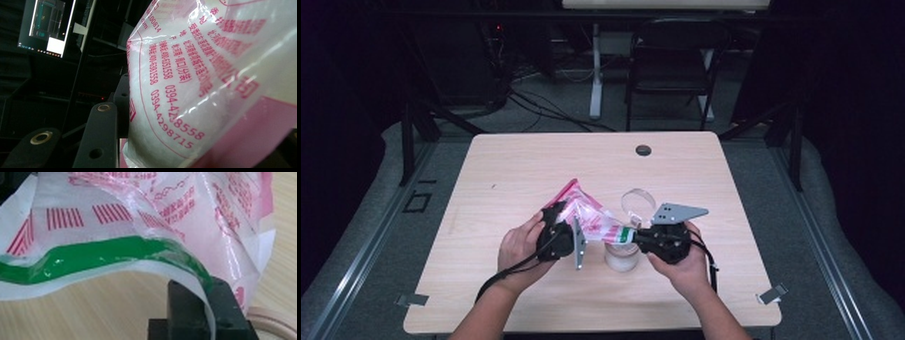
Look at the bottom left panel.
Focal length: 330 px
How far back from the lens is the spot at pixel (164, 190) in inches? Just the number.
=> 6.0
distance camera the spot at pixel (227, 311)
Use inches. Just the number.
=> 3.3
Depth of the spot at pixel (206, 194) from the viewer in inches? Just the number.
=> 5.6
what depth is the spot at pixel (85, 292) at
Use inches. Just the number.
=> 13.3
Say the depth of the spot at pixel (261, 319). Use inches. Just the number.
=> 6.3
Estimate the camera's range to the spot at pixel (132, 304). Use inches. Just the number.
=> 12.3
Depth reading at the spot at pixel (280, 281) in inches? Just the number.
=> 11.7
